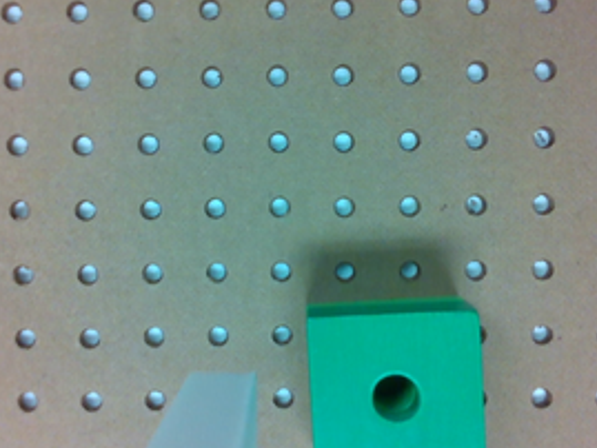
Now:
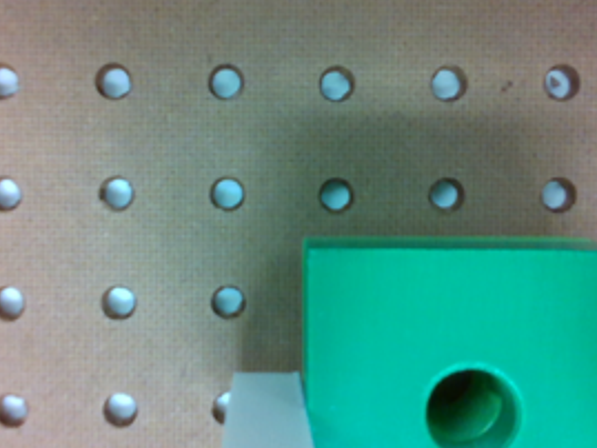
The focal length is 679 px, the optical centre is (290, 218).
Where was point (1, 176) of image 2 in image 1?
[150, 263]
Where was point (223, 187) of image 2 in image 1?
[278, 267]
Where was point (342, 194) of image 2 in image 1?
[349, 269]
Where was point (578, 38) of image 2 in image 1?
[485, 179]
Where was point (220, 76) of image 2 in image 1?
[276, 202]
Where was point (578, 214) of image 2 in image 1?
[488, 281]
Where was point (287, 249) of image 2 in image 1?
[316, 303]
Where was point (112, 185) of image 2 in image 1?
[213, 266]
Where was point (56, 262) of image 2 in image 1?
[182, 312]
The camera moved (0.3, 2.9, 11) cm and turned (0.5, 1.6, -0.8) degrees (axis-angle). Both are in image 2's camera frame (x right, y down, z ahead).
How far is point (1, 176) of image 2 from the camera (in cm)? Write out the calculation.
In image 1: (150, 263)
Lens distortion: small
With the camera's turn undone = (150, 263) rotated by (-0.5, -1.6, 0.8) degrees = (129, 267)
Shift in x = 129 − 1 = 128 px
Pixels from centre = 129 − 290 = -161 px
Depth = (focal length × move right − pixels from centre × move ahead) / shift = (679 × 0.3 − (-161) × 11) / 128 = (203.7 − (-1771)) / 128 = 1974.7 / 128 = 15.4 cm
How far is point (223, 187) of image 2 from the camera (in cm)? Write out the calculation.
In image 1: (278, 267)
Lens distortion: small
With the camera's turn undone = (278, 267) rotated by (-0.5, -1.6, 0.8) degrees = (258, 273)
Shift in y = 273 − 187 = 86 px
Pixels from centre = 273 − 218 = 55 px
Depth = (focal length × move down − pixels from centre × move ahead) / shift = (679 × 2.9 − 55 × 11) / 86 = (1969.1 − 605) / 86 = 1364.1 / 86 = 15.9 cm
